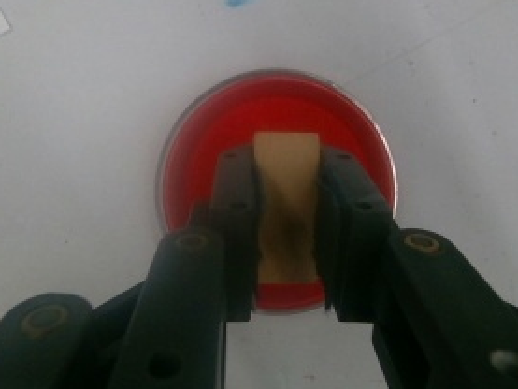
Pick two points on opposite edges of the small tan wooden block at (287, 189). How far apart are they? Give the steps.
True span ≈ 3.6 cm
Edge pixels: (287, 133), (287, 283)
Apparent span = 283 - 133 = 150 px
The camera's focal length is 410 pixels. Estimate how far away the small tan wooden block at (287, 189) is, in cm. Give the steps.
Depth = focal length * true span / apparent span = 410 * 3.6 / 150 = 9.8 cm
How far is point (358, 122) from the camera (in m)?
0.137
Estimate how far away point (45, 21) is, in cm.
14.0
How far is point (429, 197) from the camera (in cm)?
15.3
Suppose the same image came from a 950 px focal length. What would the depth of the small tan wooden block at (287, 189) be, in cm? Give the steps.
Depth = focal length * true span / apparent span = 950 * 3.6 / 150 = 22.8 cm
